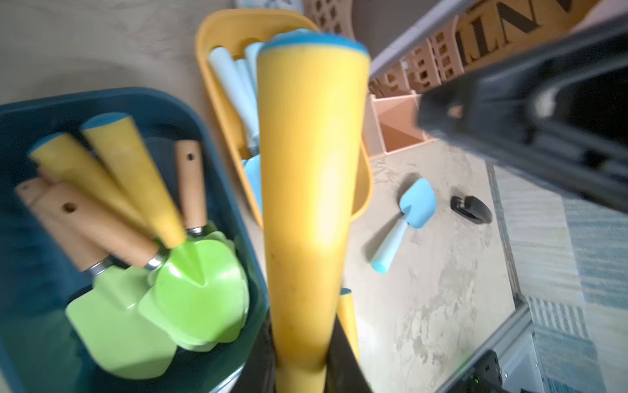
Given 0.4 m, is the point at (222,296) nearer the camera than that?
Yes

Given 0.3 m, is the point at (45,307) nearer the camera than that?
Yes

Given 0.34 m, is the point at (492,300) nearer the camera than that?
No

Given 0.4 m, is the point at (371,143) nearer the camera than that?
Yes

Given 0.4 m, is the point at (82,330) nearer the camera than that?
Yes

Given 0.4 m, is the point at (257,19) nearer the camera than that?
Yes

